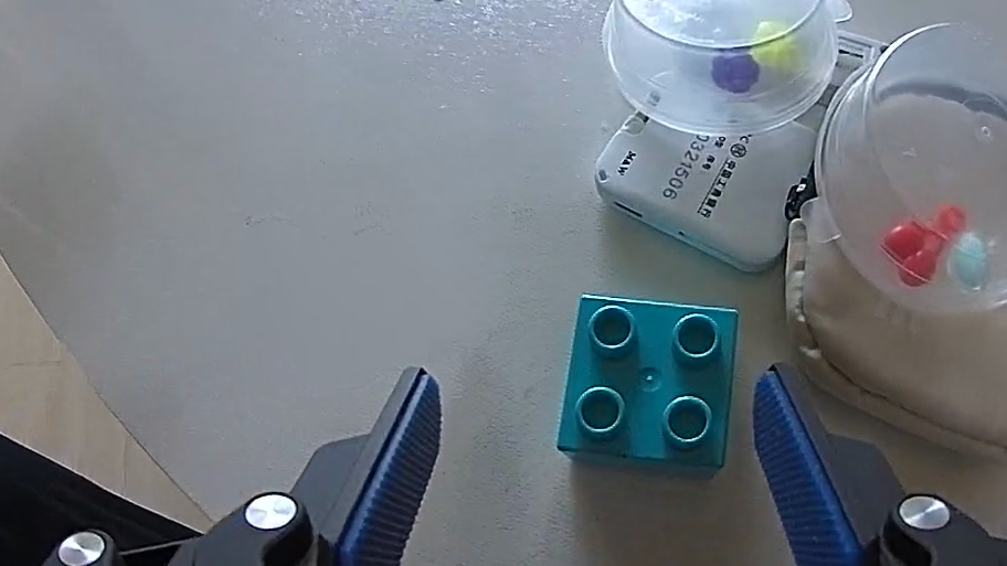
Input: Let's figure out how wide the teal toy brick is. Report lengths in inches.
Output: 1.2
Input: For this image, determine the depth of the teal toy brick. Report lengths in inches.
Output: 4.9
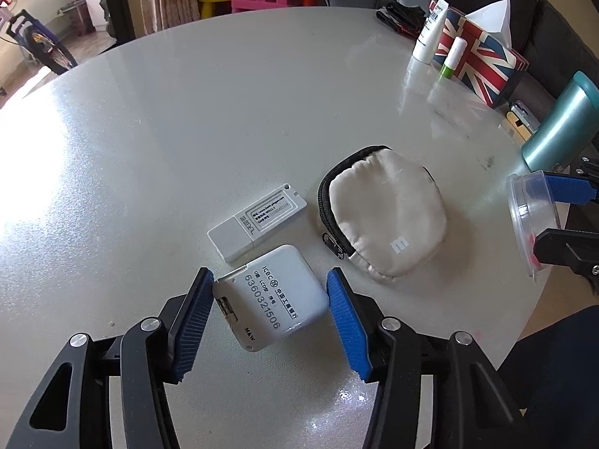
Input: Let's figure out how wide the slim white rectangular USB-style token located at column 234, row 237 is. Report lengths in inches.
Output: 0.8
Input: For this image, determine the depth of the slim white rectangular USB-style token located at column 234, row 237. Report lengths in inches.
Output: 5.4
